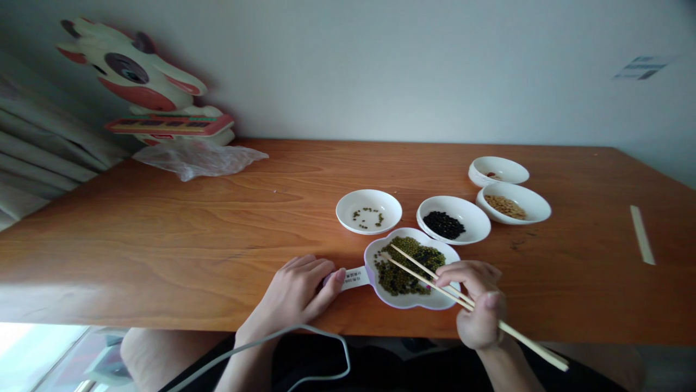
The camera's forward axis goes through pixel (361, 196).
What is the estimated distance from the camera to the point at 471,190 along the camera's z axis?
1.365 feet

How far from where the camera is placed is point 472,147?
0.544 metres

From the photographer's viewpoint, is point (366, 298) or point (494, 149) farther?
point (494, 149)

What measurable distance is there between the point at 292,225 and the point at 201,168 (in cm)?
32.3

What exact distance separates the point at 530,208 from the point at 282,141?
701mm

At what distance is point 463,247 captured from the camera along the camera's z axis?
0.316m

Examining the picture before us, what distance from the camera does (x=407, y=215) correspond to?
1.177 ft

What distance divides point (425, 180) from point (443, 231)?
0.603ft

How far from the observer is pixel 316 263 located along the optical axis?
0.249m

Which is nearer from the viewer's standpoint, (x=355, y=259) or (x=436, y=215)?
(x=355, y=259)

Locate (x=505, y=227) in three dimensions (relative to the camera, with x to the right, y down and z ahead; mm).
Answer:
(287, 82, 337)

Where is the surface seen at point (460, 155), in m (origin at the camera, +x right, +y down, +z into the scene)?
(0.300, -0.163, 0.508)

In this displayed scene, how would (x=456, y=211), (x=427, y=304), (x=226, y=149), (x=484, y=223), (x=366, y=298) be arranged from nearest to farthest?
(x=427, y=304) < (x=366, y=298) < (x=484, y=223) < (x=456, y=211) < (x=226, y=149)

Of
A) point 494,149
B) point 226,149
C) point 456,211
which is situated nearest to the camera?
point 456,211

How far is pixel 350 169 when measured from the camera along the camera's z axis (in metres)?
0.457

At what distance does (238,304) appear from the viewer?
24.4 centimetres

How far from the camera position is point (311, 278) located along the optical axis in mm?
223

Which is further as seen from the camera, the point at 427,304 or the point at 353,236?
the point at 353,236

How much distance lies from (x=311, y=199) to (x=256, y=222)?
12.2 centimetres

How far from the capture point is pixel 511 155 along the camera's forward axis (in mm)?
515

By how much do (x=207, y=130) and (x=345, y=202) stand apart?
0.440 m

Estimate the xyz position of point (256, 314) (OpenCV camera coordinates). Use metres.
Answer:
(-0.132, 0.197, 0.212)

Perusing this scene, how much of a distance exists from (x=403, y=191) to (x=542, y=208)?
25.6cm
